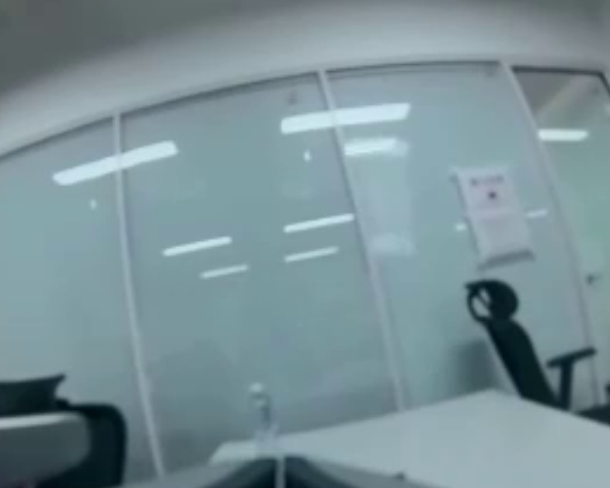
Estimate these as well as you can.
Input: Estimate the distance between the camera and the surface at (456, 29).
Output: approx. 6.2 ft
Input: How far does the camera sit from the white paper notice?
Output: approx. 5.3 ft
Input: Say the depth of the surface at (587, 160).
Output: approx. 5.7 ft
